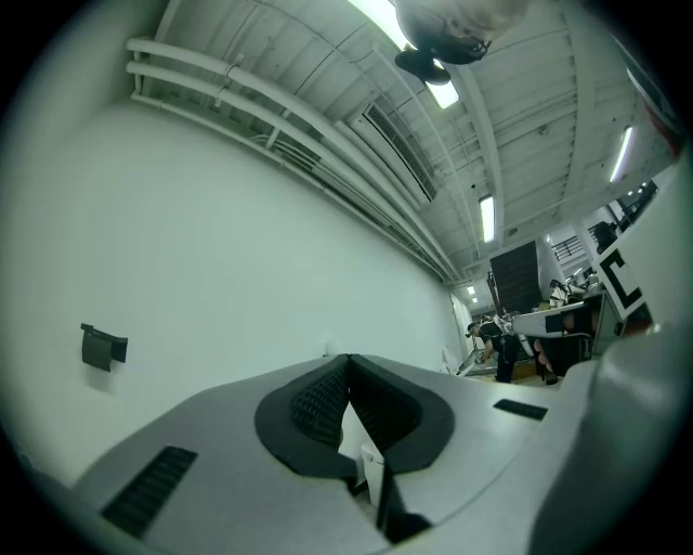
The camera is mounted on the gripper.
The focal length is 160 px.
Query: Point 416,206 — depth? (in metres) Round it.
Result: 1.92 metres
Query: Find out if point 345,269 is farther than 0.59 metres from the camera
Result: Yes
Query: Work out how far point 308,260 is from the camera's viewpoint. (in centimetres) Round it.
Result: 119 centimetres
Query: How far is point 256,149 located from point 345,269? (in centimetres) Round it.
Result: 130 centimetres
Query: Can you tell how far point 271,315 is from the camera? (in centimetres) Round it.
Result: 85 centimetres
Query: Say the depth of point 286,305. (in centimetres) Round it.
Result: 94 centimetres
